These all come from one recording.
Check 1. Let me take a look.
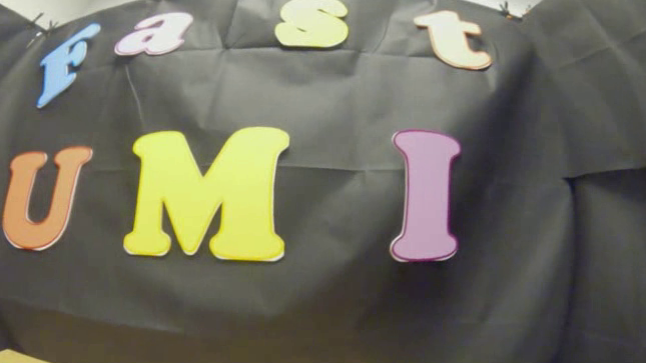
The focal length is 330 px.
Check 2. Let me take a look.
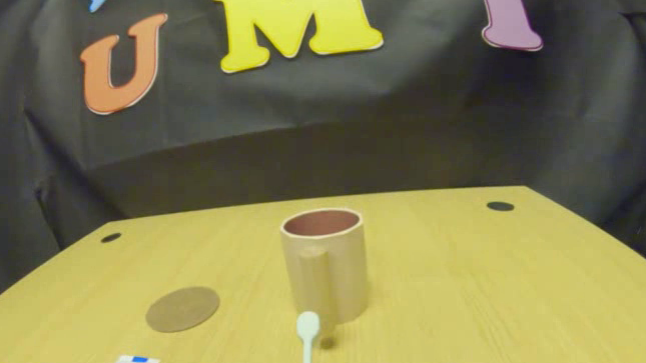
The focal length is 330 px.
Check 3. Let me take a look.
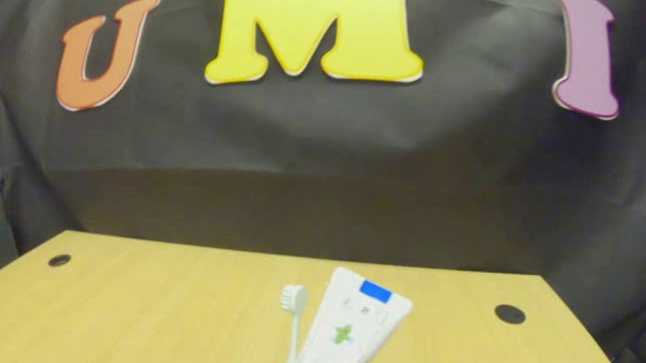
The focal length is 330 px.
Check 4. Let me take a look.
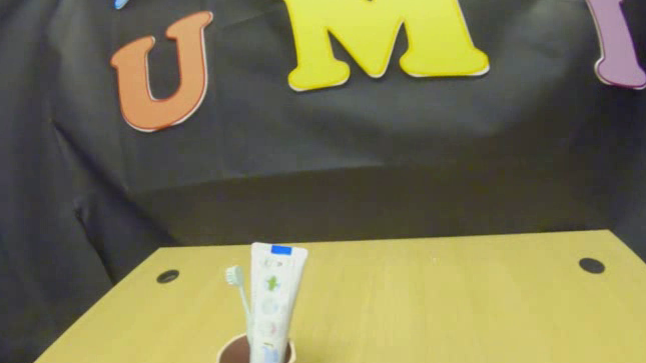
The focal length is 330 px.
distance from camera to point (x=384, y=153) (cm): 52.5
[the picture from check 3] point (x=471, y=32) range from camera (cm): 42.4
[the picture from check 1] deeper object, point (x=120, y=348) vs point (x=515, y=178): point (x=515, y=178)
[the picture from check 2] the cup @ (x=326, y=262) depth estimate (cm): 26.0
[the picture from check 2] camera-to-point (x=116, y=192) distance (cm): 75.5
